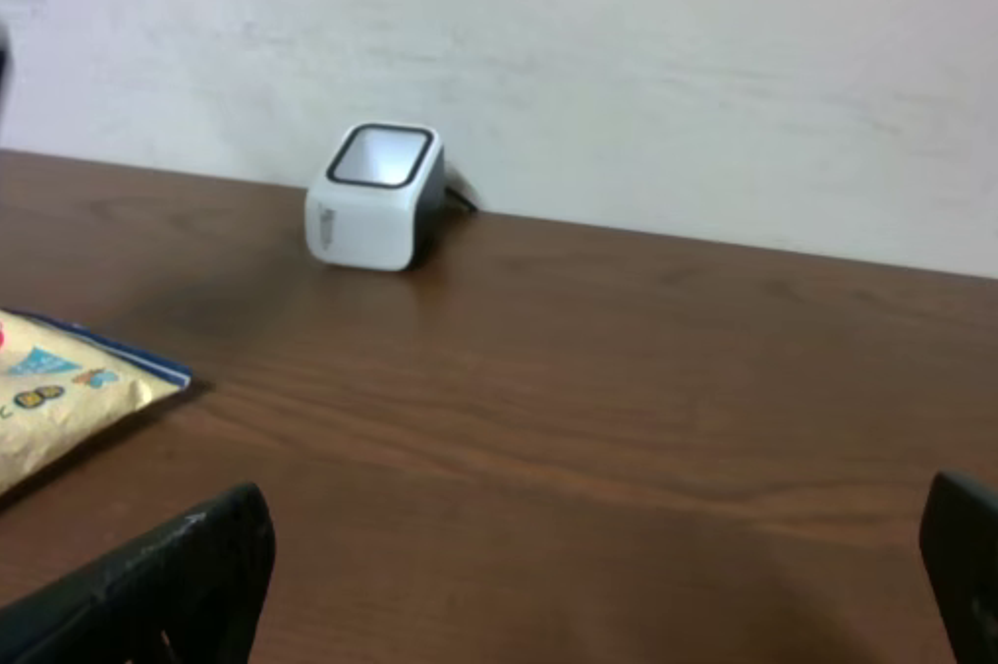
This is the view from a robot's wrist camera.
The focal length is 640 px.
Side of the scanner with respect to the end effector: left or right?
left

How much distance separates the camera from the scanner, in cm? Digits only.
46.2

